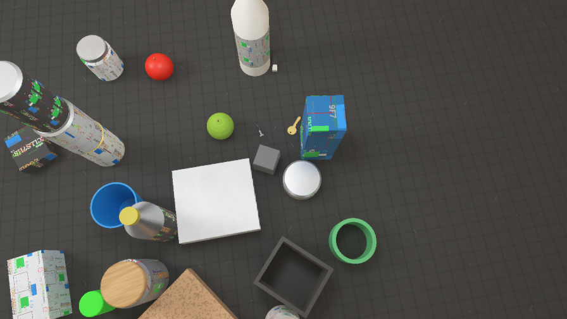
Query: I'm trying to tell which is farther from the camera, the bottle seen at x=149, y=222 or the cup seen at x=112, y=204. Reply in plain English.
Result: It would be the cup.
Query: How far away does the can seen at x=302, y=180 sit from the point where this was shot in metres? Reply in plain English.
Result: Roughly 0.765 m from the viewpoint.
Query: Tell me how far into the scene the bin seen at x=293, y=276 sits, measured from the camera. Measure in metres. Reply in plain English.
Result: It's about 0.741 m away.
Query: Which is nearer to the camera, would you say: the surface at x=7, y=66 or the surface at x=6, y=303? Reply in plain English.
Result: It's the surface at x=7, y=66.
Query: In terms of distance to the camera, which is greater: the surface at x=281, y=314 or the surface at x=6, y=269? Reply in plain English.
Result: Looks like the surface at x=6, y=269.
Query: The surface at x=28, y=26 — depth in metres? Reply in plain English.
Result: Its depth is about 0.895 m.
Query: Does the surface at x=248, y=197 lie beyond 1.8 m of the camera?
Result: nope
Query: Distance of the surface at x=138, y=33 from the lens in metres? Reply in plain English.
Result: About 0.896 m.
